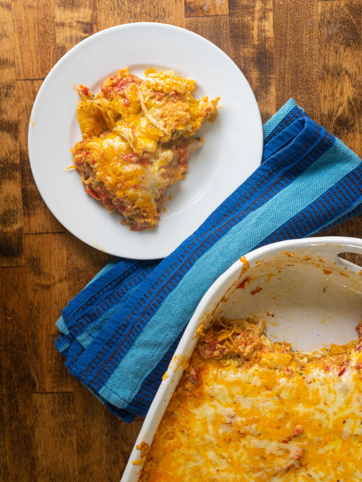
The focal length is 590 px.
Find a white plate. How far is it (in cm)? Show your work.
Location: (205, 164)
Edges: (46, 201), (239, 70)
Span in pixels = √((239 − 46)² + (201 − 70)²) = 233 px
Actual span ≈ 22.3 cm
Distance = focal length × actual span ÷ span in pixels = 590 × 22.3 ÷ 233 = 56.5 cm
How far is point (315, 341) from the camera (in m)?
0.57
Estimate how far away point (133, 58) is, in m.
0.56
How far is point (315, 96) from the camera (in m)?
0.59
